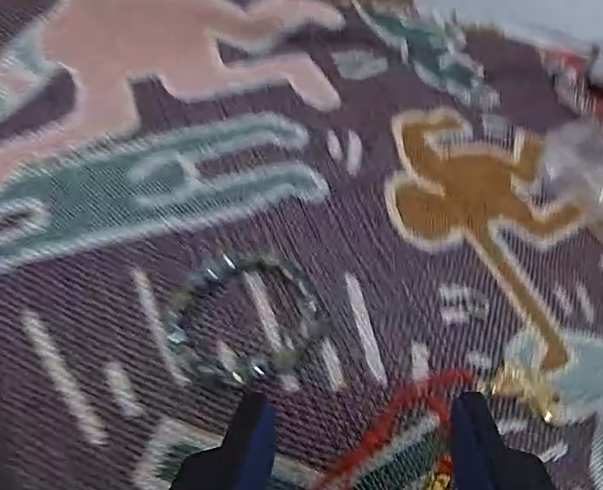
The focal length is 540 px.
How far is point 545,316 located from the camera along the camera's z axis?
0.856 feet

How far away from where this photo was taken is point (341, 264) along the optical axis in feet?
0.813

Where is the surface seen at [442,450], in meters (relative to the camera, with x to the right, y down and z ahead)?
(0.055, 0.082, 0.199)

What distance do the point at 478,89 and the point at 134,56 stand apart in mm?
258

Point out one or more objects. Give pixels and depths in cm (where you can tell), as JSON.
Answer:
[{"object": "red cord bracelet", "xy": [399, 489]}, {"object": "purple patterned cloth", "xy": [197, 385], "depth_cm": 19.3}, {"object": "dark bead bracelet", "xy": [249, 316]}]

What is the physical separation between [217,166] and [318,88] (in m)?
0.105

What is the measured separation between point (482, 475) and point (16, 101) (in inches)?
11.18

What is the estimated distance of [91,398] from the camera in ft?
0.584

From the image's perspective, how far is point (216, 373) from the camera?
19.7 cm

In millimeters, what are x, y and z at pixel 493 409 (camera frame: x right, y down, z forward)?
(83, 72, 216)

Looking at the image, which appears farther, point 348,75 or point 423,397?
point 348,75

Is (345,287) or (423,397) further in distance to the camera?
(345,287)

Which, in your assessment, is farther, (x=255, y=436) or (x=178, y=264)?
(x=178, y=264)

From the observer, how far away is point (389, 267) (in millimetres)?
254

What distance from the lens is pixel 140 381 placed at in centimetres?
18.7

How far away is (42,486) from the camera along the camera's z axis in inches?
6.00

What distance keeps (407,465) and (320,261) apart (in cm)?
9.9

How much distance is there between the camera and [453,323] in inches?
9.56
